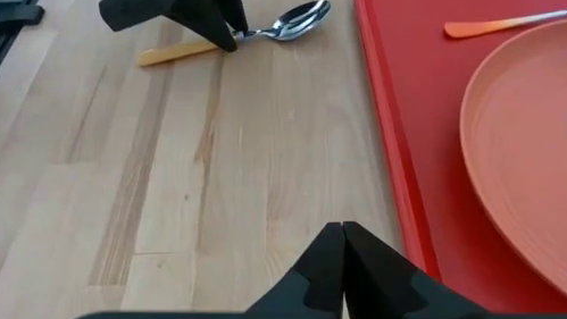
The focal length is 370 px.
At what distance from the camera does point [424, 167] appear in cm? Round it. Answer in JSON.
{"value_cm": 26}
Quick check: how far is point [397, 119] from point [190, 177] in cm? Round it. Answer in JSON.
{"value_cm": 17}
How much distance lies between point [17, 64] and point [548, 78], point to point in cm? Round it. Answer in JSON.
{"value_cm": 48}
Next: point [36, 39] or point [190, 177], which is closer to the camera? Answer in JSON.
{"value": "point [190, 177]"}
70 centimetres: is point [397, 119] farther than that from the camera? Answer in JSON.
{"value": false}
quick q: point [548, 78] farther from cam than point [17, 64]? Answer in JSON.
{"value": false}
